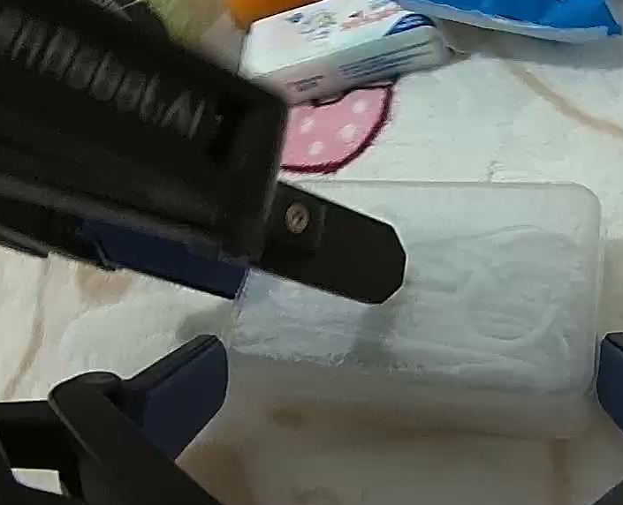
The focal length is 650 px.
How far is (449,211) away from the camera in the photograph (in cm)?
13.8

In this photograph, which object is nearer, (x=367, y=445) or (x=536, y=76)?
(x=367, y=445)

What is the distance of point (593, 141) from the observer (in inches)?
7.44

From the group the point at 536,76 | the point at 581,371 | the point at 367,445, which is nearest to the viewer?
the point at 581,371

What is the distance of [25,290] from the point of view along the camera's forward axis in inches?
9.37

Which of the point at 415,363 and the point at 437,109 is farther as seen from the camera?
the point at 437,109

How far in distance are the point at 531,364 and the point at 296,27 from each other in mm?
193

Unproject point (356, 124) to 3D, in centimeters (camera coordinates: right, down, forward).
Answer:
(1.6, -4.6, 23.5)

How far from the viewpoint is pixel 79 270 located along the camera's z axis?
0.24m

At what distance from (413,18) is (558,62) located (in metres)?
0.06

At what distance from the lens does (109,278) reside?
8.94 inches

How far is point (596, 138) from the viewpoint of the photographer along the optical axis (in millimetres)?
189

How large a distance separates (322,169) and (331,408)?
0.09 meters

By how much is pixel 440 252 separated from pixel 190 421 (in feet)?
0.20

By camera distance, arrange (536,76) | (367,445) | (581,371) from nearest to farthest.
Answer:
(581,371) → (367,445) → (536,76)

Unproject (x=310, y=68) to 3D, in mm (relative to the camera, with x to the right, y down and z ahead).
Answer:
(-1, -71, 247)

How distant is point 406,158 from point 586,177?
0.199 ft

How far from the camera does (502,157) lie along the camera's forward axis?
20.0 centimetres

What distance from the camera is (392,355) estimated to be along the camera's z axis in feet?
0.41

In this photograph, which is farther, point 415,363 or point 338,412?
point 338,412

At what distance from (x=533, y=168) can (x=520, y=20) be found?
0.06 meters

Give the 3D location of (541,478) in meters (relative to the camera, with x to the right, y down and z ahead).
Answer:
(0.049, 0.051, 0.134)

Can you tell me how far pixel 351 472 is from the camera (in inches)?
5.95
